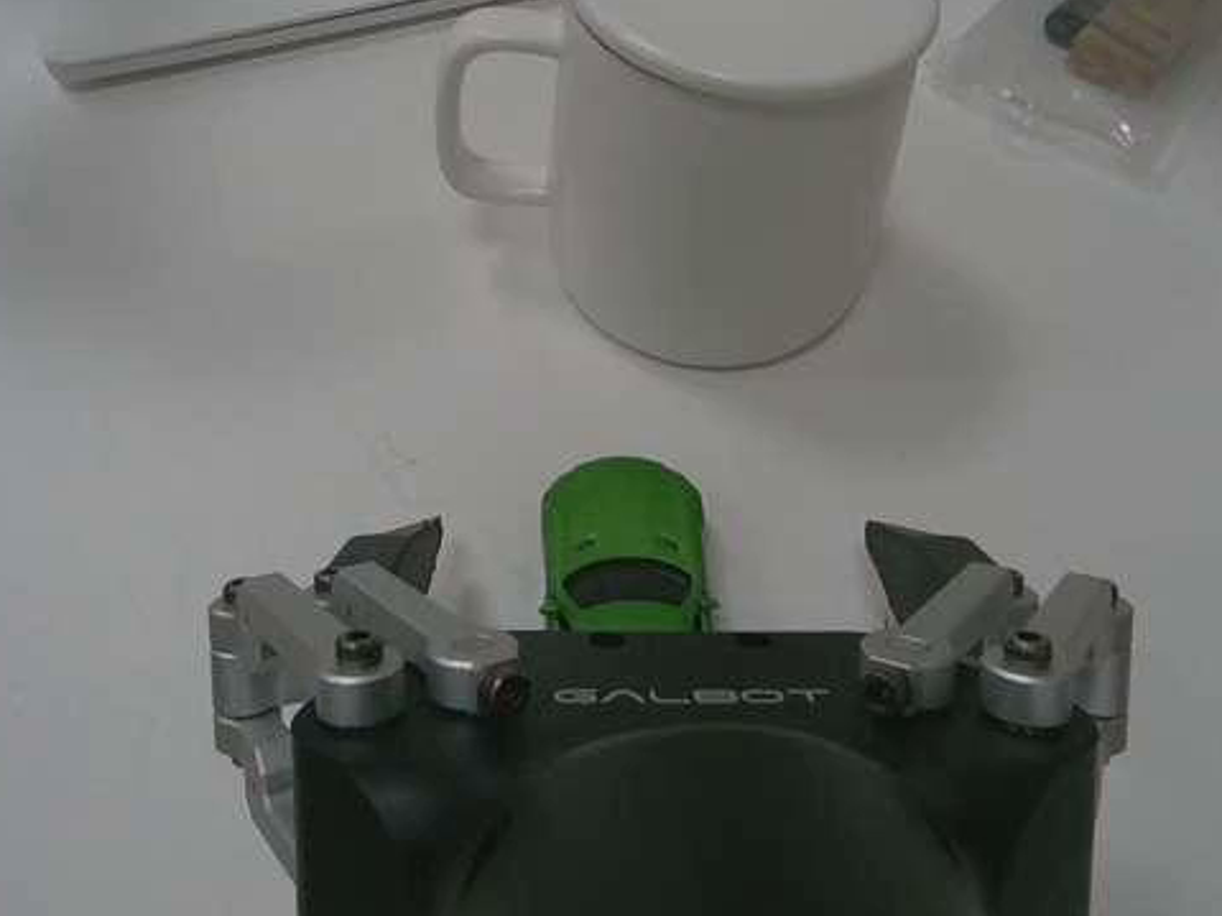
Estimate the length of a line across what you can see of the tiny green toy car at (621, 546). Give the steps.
True size ≈ 3.5 cm
Endpoints: (544, 546), (705, 546)
Size in the image = 705 − 544 = 161 px
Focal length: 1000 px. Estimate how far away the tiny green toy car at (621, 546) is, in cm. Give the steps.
Distance from the camera = focal length × true size ÷ size in the image = 1000 × 3.5 ÷ 161 = 21.7 cm
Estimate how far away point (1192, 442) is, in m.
0.26
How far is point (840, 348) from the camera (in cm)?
27.9
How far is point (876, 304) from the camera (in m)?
0.29
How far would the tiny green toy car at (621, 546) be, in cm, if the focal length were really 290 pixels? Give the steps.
Distance from the camera = focal length × true size ÷ size in the image = 290 × 3.5 ÷ 161 = 6.3 cm
